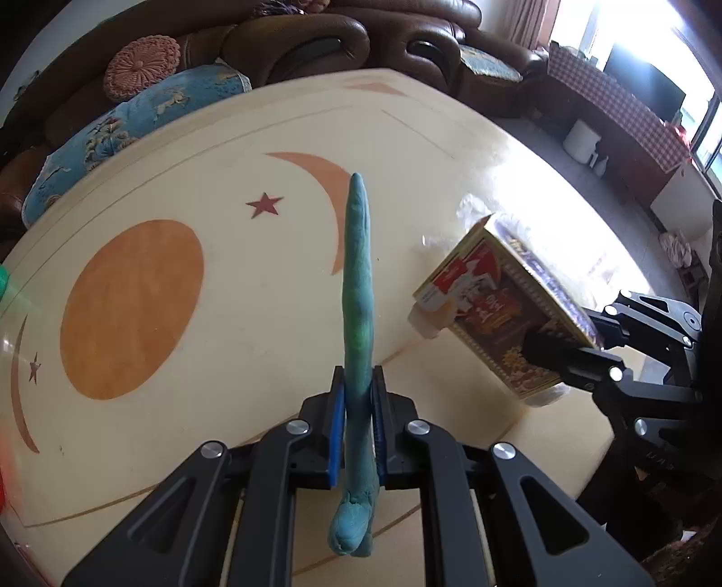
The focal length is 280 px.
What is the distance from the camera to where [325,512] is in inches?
5.62

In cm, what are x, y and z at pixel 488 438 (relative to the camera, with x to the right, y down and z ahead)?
(9.6, 9.8, 17.1)

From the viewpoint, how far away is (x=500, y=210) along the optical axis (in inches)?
10.95

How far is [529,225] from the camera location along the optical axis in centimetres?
27.3

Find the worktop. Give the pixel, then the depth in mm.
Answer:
(248,280), 214 mm

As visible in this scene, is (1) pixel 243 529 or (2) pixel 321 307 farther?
(2) pixel 321 307

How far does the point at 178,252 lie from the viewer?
0.22 metres

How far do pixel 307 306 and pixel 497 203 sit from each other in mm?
247

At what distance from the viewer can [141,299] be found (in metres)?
0.20

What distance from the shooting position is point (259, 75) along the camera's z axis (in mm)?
637

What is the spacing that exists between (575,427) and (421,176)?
1.011 feet

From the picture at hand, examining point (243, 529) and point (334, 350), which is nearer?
point (243, 529)

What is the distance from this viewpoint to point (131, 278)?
205mm

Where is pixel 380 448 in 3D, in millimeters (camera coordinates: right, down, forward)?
(7, 43, 75)

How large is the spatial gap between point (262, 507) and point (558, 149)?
7.821 feet

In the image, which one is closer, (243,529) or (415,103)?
(243,529)

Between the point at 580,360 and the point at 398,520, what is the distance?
14.8 cm

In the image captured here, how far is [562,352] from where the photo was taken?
9.9 cm

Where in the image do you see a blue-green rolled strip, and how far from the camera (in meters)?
(359, 271), 0.104 meters
